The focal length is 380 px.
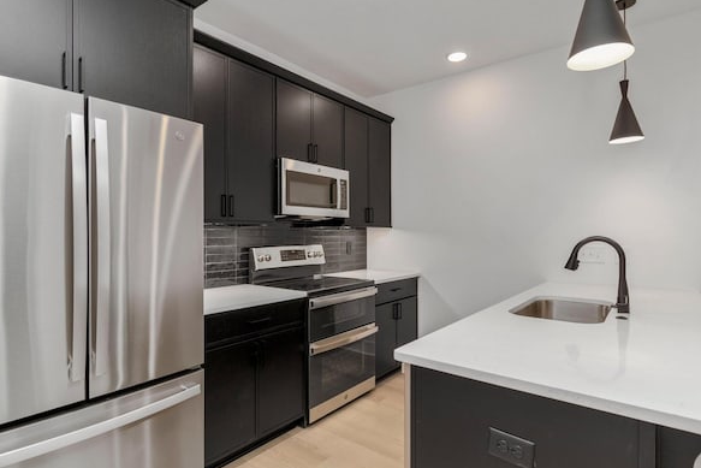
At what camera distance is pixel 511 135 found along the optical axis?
2.96m

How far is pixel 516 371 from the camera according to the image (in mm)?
983

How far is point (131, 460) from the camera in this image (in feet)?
4.64

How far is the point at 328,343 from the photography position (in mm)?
2516

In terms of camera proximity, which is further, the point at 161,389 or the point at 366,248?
the point at 366,248

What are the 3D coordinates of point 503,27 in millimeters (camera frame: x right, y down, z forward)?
(987, -1334, 2440)

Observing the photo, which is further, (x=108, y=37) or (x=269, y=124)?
(x=269, y=124)

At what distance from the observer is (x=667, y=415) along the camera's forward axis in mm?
762

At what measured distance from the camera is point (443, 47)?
8.88 feet

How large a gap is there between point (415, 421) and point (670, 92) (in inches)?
102

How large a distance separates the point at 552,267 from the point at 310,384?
190 centimetres

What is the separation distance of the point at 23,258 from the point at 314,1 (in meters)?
1.88

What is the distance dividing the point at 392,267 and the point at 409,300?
15.8 inches

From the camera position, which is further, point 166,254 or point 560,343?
point 166,254

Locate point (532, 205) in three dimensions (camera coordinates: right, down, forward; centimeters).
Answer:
(138, -22, 287)

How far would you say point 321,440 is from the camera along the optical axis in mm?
2284

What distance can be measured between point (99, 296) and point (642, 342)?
182 centimetres

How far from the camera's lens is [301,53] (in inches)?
111

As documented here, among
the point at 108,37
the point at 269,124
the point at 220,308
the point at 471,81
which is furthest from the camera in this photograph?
the point at 471,81

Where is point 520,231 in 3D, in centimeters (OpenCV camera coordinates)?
(131, -2, 291)

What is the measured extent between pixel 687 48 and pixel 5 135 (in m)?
3.39

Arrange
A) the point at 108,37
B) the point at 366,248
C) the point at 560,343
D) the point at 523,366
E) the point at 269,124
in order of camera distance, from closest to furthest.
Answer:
the point at 523,366, the point at 560,343, the point at 108,37, the point at 269,124, the point at 366,248

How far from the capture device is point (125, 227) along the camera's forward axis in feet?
4.59
